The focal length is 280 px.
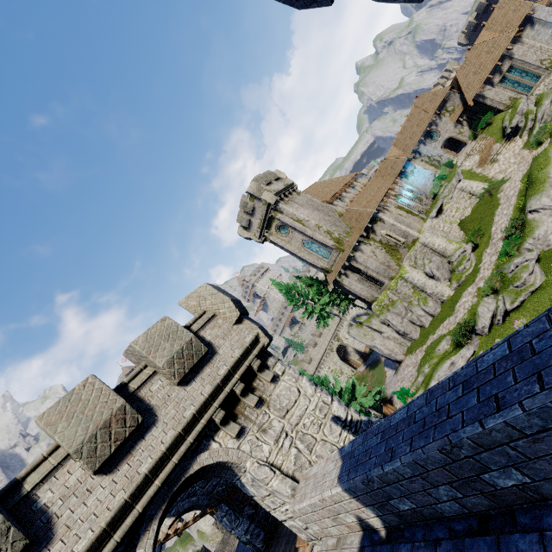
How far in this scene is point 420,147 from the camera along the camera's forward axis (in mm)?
40969

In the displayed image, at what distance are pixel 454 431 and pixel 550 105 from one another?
3800 cm

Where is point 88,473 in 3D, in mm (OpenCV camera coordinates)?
(-4179, 4390, 6148)

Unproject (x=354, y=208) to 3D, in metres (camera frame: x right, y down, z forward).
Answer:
(9.47, -8.13, 33.12)

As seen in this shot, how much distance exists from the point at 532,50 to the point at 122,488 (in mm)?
48143

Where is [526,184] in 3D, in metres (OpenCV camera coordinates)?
(22.51, -8.25, 24.80)

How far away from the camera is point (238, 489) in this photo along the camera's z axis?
13.5 meters

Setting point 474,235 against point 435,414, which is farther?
point 474,235

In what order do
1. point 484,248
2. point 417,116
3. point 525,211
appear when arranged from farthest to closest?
point 417,116
point 484,248
point 525,211

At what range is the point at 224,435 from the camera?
7.82 metres

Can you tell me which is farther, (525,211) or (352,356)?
(352,356)

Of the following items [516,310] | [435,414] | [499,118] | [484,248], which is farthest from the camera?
[499,118]

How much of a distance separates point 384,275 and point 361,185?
1998 centimetres

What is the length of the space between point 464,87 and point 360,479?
45.1 m

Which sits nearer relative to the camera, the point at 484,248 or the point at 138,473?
the point at 138,473

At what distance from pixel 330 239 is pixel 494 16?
32.3m

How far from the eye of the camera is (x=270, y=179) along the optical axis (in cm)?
3606

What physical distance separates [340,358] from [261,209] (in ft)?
130

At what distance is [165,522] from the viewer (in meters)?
11.9

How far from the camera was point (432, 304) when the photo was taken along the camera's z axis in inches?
1111

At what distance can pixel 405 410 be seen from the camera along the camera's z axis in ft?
13.9

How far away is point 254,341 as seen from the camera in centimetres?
967

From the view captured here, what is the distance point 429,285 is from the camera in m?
28.2
